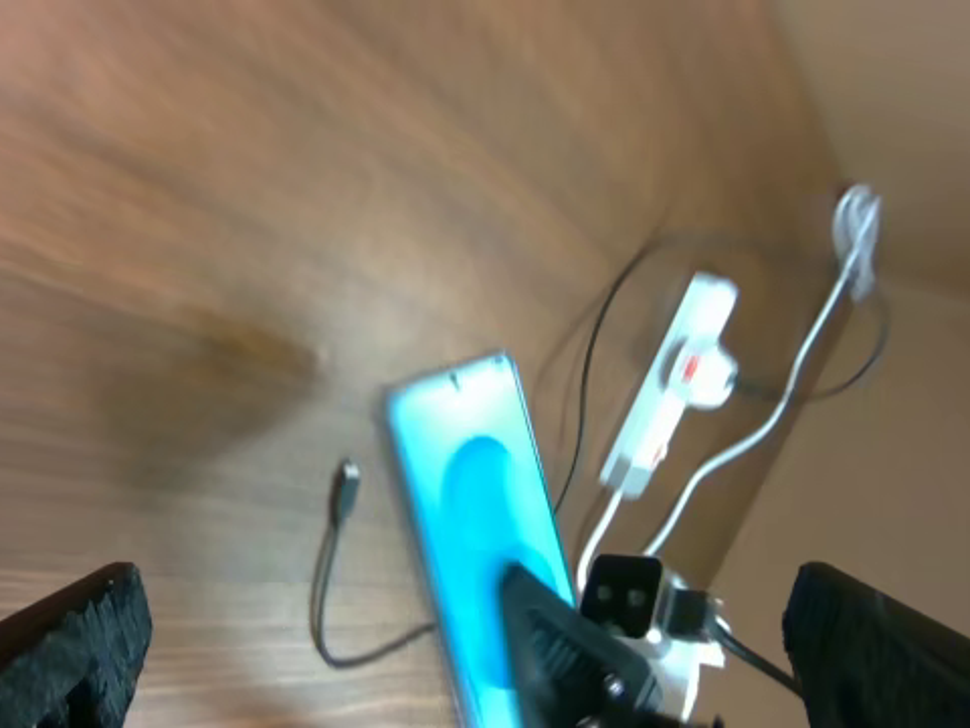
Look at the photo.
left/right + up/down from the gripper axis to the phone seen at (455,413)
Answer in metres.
left by 0.005 metres, down by 0.044 metres

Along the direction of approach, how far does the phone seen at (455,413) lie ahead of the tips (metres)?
0.128 metres

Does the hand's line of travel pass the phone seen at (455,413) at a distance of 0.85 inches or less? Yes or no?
no

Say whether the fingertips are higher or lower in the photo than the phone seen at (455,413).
lower

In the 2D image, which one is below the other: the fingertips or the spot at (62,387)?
the fingertips

